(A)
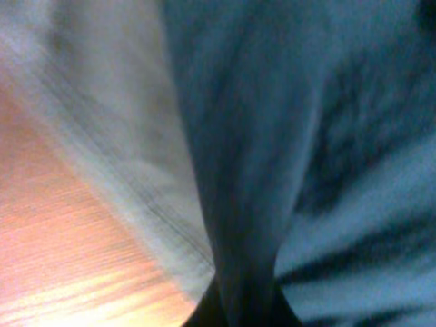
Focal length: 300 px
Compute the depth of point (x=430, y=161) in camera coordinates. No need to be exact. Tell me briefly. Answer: The distance from the camera to point (x=430, y=161) is 18 centimeters.
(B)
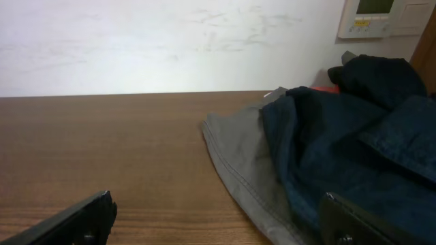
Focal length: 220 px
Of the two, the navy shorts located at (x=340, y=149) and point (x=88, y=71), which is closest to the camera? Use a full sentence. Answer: Between the navy shorts located at (x=340, y=149) and point (x=88, y=71), the one that comes first in depth is the navy shorts located at (x=340, y=149).
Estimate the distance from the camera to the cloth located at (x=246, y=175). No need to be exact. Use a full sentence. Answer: The z-distance from the camera to the cloth located at (x=246, y=175) is 33 centimeters.
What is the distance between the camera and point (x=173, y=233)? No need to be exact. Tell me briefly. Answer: Point (x=173, y=233) has a depth from the camera of 26 centimeters.
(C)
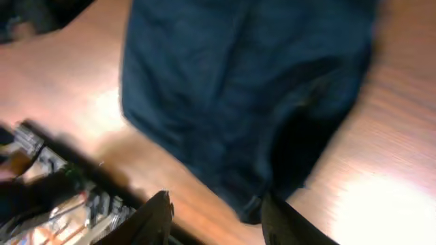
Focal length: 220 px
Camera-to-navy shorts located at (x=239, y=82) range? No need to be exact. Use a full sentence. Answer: The distance from the camera to the navy shorts located at (x=239, y=82) is 26 centimeters.
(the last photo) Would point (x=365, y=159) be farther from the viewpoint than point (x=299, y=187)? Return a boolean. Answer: False
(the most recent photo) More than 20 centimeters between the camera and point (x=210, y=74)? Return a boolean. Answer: True
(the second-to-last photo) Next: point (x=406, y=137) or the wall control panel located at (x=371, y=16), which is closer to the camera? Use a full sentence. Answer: Measured from the camera, the closer of point (x=406, y=137) and the wall control panel located at (x=371, y=16) is point (x=406, y=137).
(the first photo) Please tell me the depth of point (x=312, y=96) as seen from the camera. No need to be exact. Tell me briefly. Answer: The z-distance from the camera to point (x=312, y=96) is 17 centimeters.
